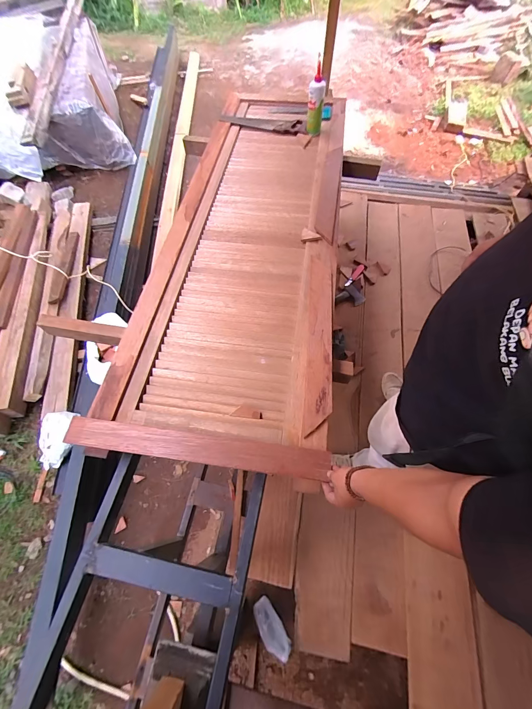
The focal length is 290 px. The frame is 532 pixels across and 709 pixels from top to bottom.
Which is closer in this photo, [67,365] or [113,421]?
[113,421]

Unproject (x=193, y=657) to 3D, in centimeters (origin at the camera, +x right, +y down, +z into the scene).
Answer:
(-21.0, 87.8, 85.5)

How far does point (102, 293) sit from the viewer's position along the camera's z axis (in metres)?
2.15

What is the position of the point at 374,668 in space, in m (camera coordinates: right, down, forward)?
(0.524, 1.516, 1.422)

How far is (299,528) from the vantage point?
1.06 m

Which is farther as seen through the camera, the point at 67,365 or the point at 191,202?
the point at 67,365

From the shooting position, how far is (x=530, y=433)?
0.647 ft

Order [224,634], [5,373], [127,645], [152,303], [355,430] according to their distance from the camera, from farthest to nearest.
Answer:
1. [5,373]
2. [127,645]
3. [355,430]
4. [152,303]
5. [224,634]

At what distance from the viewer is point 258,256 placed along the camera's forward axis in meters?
1.00

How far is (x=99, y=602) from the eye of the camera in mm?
1430

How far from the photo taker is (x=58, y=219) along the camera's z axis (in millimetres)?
2237

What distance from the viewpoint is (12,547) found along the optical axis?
1491 mm

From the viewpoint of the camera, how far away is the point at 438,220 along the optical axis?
1810mm

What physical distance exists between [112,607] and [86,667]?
221 millimetres

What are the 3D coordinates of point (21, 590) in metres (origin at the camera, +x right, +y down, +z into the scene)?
(-1.188, 1.146, 1.430)

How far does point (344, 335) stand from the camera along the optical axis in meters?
1.41

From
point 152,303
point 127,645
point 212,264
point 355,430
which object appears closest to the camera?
point 152,303

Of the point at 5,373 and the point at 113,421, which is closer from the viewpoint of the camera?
the point at 113,421

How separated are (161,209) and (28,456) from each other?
77.43 inches

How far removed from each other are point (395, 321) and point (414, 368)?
109.3cm

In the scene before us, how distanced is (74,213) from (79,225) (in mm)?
78

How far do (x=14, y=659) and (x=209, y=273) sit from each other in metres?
1.91

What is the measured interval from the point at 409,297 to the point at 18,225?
2404 millimetres
